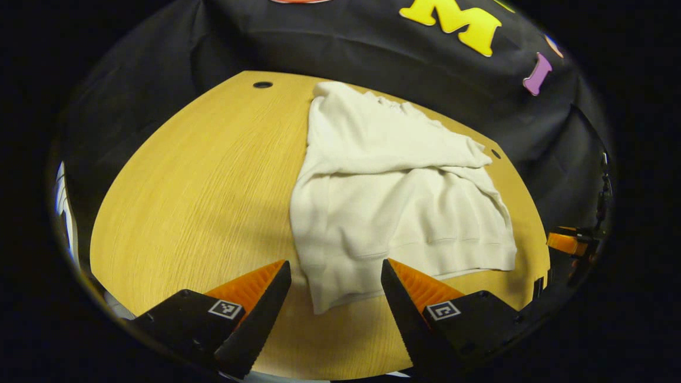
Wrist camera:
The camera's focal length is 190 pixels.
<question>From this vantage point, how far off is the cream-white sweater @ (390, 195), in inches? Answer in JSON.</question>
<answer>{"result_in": 9.0}</answer>
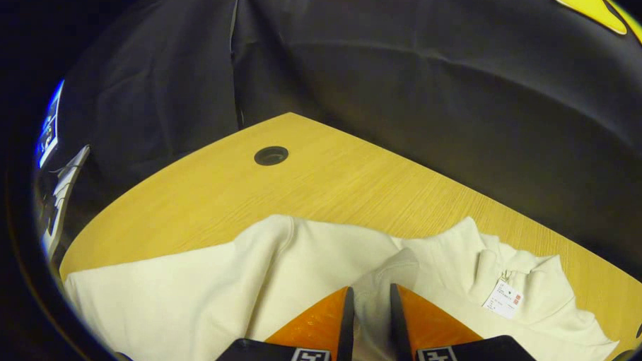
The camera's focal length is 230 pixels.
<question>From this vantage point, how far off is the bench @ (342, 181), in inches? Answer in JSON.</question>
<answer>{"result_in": 12.4}</answer>
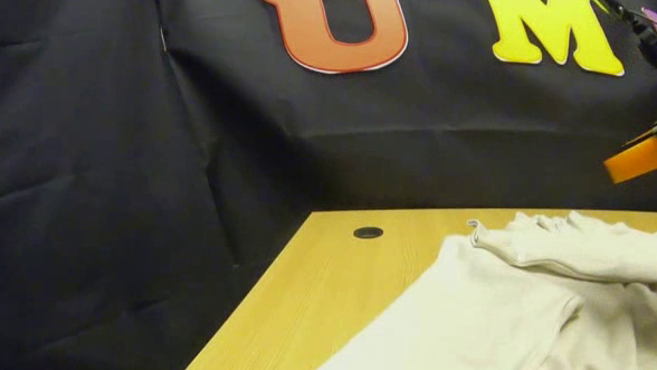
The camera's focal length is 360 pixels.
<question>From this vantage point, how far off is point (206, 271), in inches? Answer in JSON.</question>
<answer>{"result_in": 29.9}</answer>
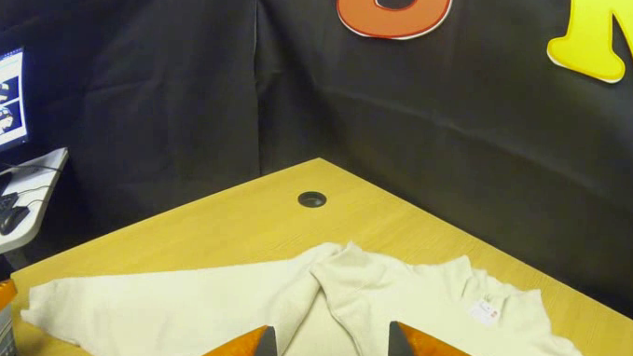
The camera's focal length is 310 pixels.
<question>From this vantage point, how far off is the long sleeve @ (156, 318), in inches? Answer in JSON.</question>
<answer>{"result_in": 11.7}</answer>
